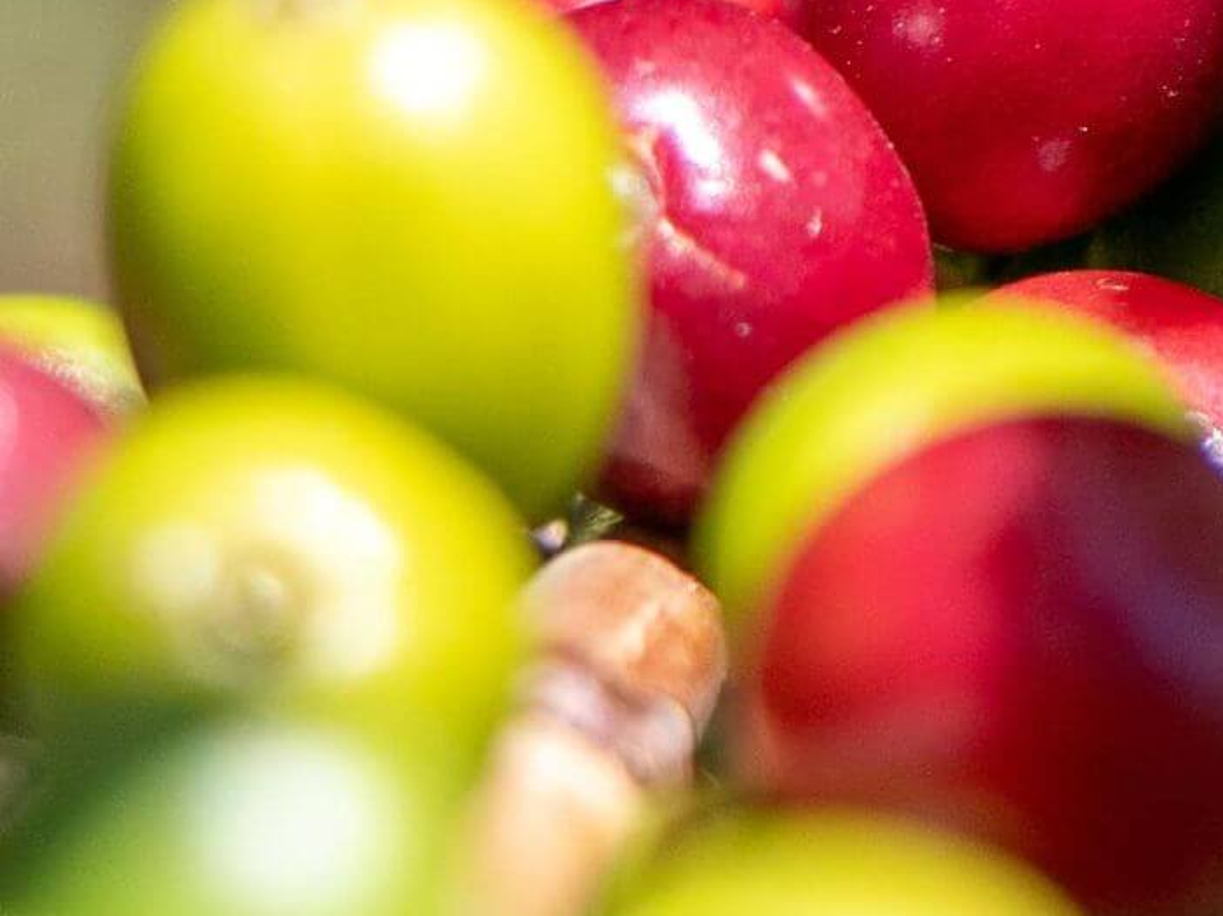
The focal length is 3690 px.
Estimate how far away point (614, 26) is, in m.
0.10
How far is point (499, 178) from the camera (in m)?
0.09
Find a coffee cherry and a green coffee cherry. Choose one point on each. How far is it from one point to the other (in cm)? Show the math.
Coffee cherry: pixel (1068, 666), depth ≈ 8.3 cm
Green coffee cherry: pixel (382, 201), depth ≈ 8.5 cm
Difference in the image plane ≈ 1.9 cm
Depth difference = 8.5 - 8.3 = 0.2 cm
Total distance = √(difference in the image plane² + depth difference²) = √(1.9² + 0.2²) = 1.9 cm
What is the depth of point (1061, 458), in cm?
8.4
